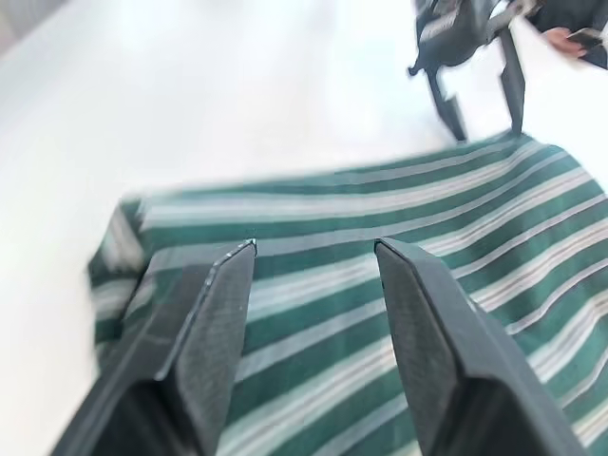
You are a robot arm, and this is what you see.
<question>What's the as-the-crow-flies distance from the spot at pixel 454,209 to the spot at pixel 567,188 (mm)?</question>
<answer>82</answer>
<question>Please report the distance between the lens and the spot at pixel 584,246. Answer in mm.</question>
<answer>183</answer>
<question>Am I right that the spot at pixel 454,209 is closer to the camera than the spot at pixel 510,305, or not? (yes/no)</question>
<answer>No</answer>
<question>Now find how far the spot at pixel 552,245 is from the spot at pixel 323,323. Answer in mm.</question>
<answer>158</answer>
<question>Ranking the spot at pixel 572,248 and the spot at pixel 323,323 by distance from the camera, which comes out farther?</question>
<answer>spot at pixel 572,248</answer>
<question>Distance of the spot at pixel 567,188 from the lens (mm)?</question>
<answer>203</answer>
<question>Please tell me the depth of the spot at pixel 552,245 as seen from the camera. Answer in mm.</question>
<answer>179</answer>
